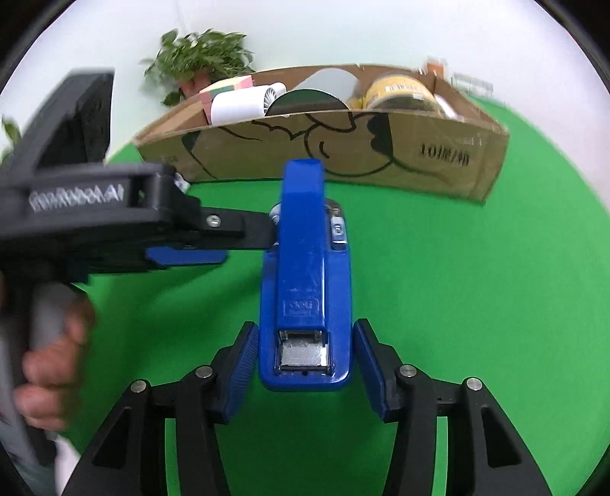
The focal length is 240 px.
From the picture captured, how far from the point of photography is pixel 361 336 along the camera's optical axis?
10.1 centimetres

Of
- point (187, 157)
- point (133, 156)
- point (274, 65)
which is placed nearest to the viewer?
point (187, 157)

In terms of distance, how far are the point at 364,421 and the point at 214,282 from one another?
139mm

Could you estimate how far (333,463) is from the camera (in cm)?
9.3

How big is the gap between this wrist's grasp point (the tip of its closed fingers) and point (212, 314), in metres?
0.072

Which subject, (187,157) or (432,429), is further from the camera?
(187,157)

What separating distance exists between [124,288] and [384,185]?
0.265 meters

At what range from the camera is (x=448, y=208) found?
17.6cm

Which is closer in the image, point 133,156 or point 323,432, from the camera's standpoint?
point 323,432

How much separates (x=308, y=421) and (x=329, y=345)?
0.047 m

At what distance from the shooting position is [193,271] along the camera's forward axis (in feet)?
0.587

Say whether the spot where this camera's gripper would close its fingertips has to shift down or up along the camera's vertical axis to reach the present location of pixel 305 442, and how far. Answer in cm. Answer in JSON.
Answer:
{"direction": "down", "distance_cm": 5.8}

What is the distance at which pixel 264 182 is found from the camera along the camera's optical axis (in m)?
0.231

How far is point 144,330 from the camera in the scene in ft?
0.501

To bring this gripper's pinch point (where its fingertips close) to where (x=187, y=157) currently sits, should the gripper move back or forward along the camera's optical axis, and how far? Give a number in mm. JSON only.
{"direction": "forward", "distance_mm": 93}

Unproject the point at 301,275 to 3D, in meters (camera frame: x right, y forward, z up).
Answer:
(-0.002, 0.118, -0.004)

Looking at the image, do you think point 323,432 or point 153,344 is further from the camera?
point 153,344

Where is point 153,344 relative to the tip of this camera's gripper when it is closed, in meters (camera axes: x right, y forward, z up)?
(-0.117, 0.016, -0.022)

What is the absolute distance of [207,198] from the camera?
23.1 cm

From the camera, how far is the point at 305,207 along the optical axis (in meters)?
0.133

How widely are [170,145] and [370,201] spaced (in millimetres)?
223

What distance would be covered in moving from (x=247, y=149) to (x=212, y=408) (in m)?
0.213

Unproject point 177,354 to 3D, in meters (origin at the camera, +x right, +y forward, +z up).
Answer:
(-0.090, 0.140, -0.061)

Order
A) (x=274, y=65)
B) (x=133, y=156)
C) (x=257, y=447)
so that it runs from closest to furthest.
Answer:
(x=257, y=447) < (x=133, y=156) < (x=274, y=65)

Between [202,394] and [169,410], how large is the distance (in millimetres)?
16

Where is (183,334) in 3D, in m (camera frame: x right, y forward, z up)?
(-0.088, 0.148, -0.048)

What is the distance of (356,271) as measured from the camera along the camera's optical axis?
0.502 ft
